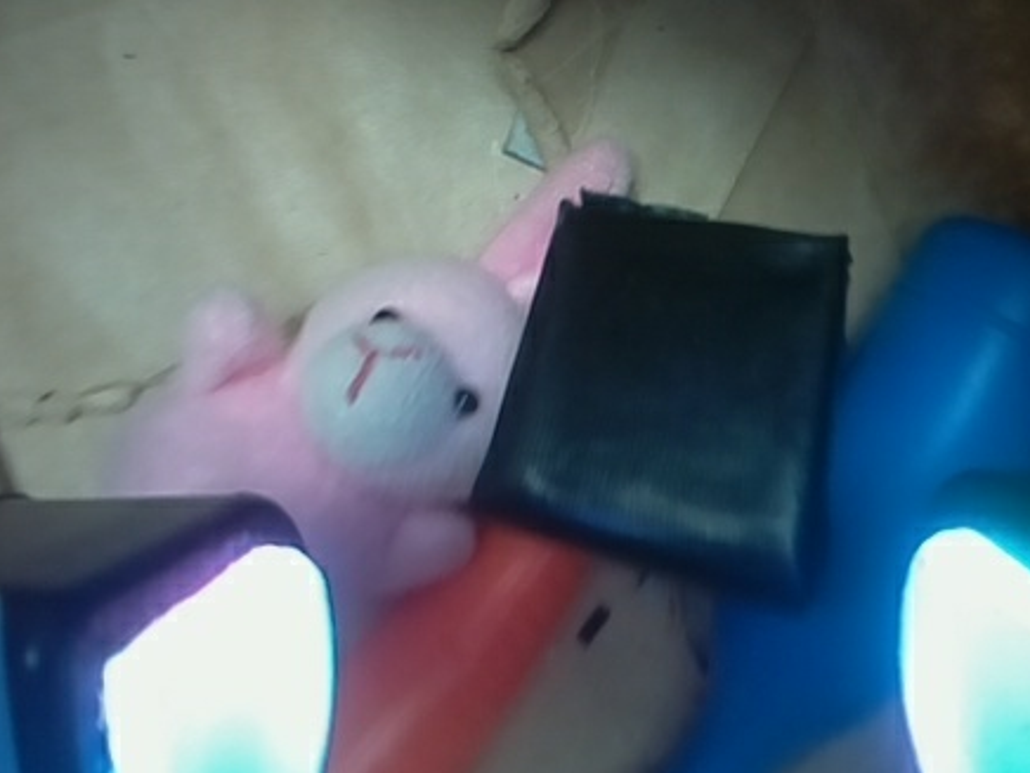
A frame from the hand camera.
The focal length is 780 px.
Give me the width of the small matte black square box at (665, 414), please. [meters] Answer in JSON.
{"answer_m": 0.041}
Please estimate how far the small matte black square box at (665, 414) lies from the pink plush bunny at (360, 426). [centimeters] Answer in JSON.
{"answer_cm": 3.8}
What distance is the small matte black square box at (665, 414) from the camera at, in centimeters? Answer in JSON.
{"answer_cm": 9.5}
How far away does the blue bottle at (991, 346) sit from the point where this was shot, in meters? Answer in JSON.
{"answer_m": 0.105}
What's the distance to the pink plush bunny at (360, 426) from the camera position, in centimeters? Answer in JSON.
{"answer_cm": 9.8}
